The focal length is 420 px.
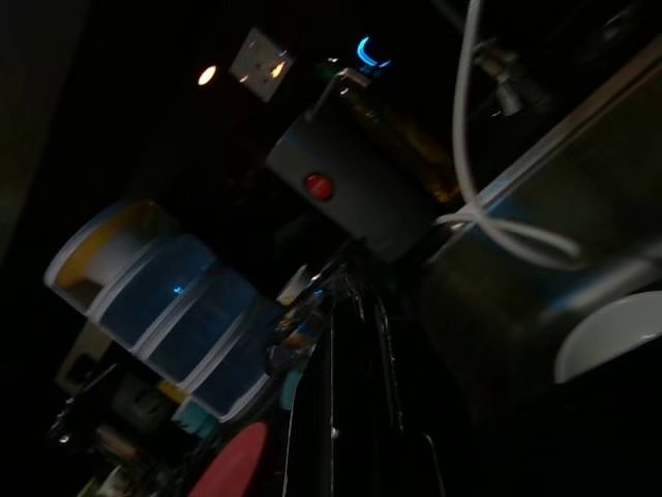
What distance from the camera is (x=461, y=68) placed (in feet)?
1.350

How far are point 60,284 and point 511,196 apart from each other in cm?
69.7

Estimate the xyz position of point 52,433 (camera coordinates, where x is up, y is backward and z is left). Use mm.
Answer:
(-386, -846, 566)

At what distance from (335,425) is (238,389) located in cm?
70.6

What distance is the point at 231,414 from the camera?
70.2cm

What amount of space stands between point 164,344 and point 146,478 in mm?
371

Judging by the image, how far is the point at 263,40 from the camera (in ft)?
2.017

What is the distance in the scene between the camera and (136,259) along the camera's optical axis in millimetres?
696

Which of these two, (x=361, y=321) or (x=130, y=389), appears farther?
(x=130, y=389)

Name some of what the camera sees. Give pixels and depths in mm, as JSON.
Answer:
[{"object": "grey canister", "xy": [352, 176], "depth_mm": 591}]

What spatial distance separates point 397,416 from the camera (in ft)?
0.213

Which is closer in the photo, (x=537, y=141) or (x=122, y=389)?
(x=537, y=141)

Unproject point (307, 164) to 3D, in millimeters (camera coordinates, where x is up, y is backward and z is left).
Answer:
(110, -584, 33)

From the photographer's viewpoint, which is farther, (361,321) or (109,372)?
(109,372)

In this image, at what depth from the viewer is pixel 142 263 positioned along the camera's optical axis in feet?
2.290

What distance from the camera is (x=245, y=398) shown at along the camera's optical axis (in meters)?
0.699

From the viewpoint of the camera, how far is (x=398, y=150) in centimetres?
61.5

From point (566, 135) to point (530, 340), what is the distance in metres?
0.243
